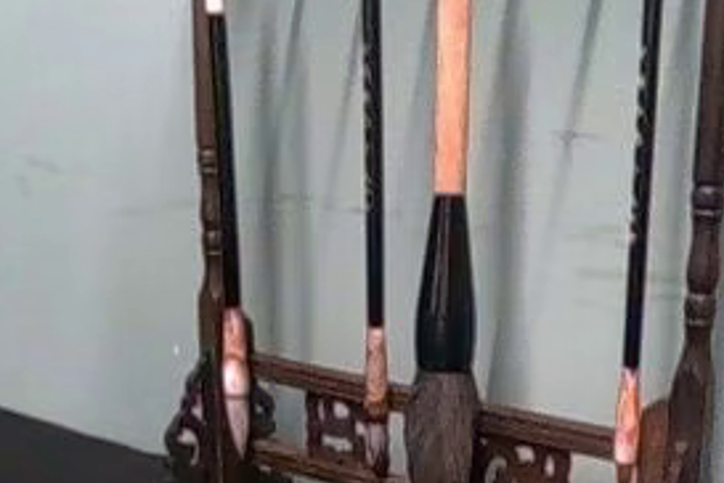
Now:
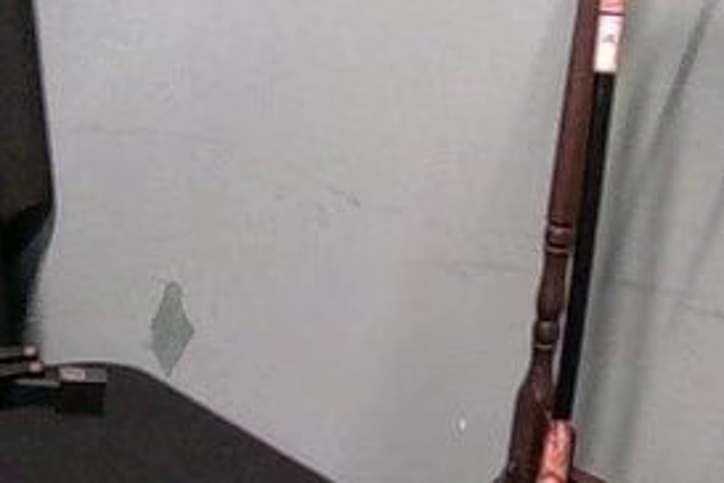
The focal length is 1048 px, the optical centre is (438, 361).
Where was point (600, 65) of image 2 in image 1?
[211, 7]
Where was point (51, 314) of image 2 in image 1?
out of view
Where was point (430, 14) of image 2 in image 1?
out of view
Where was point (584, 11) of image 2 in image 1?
out of view
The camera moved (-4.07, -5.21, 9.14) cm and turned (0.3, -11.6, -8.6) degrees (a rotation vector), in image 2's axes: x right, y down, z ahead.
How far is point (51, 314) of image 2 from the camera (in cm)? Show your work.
Match in image 1: out of view, so can't triangulate
Depth by eye ≈ 99.3 cm
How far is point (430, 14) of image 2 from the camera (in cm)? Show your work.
Match in image 1: out of view, so can't triangulate
Depth by eye ≈ 55.4 cm
